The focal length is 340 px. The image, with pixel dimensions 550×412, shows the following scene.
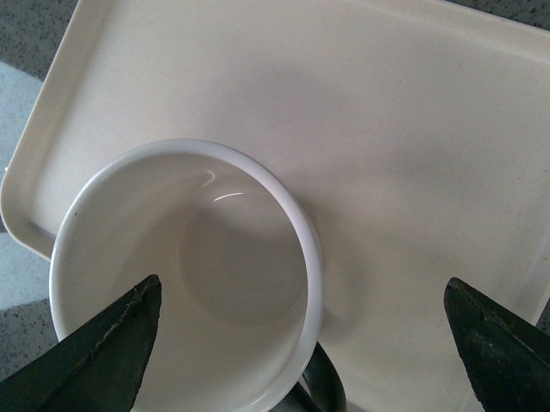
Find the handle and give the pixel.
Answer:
[322, 381]

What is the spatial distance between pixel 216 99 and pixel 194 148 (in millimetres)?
106

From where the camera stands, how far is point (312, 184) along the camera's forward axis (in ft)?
0.620

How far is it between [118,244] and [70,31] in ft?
0.532

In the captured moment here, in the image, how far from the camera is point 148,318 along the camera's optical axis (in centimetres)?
8.9

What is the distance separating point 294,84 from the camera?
196 mm

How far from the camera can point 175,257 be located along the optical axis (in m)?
0.194

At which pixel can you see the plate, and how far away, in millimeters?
(412, 154), 181 millimeters

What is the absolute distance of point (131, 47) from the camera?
0.217 meters

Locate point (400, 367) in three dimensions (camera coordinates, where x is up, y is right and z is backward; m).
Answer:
(-0.080, 0.064, -0.173)

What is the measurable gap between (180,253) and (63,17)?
18.4 centimetres

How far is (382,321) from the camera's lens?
0.176 metres

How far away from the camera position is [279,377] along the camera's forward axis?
0.335 feet

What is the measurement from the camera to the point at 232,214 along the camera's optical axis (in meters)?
0.195

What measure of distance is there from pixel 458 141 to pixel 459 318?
116 millimetres

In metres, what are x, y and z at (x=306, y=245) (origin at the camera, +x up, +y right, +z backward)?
(-0.010, 0.009, -0.100)

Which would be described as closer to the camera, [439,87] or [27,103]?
[439,87]

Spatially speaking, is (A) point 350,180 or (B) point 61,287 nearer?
(B) point 61,287
